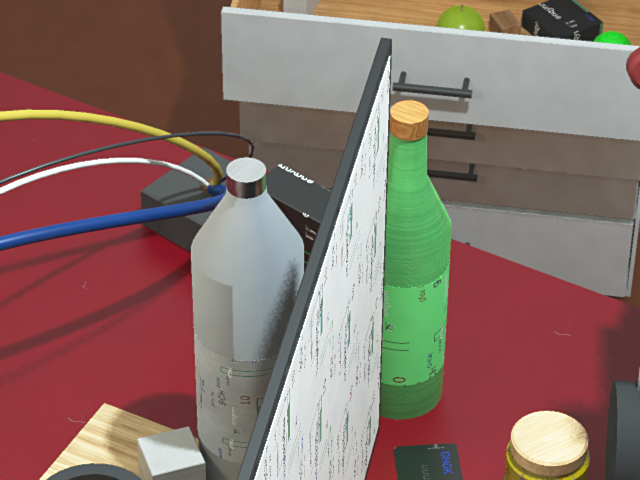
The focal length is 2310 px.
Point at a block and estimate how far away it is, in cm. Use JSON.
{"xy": [170, 456], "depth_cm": 188.2}
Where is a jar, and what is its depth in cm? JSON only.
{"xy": [547, 448], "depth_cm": 178.6}
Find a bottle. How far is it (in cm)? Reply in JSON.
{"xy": [413, 272], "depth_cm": 187.4}
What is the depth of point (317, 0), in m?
3.230
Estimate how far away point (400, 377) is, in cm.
194.8
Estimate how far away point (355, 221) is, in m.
1.550
